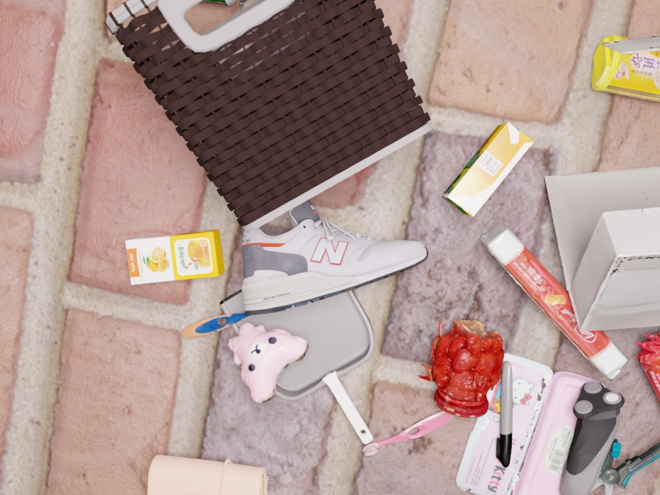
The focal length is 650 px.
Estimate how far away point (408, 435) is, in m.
0.87
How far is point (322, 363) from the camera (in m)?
0.85
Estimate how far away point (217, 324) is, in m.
0.85
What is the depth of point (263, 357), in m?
0.81
